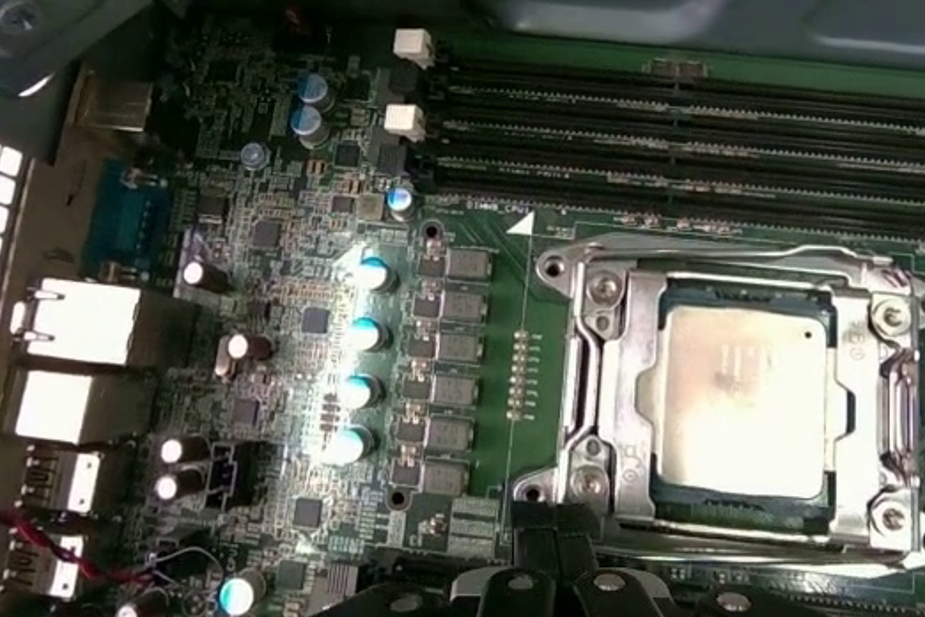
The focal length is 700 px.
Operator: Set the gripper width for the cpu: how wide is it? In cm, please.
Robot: ~4.4 centimeters
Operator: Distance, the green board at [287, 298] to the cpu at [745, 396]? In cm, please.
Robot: ~11.5 centimeters
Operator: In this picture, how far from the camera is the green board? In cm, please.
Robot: ~18.0 centimeters
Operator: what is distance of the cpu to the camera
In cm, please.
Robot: ~16.3 centimeters
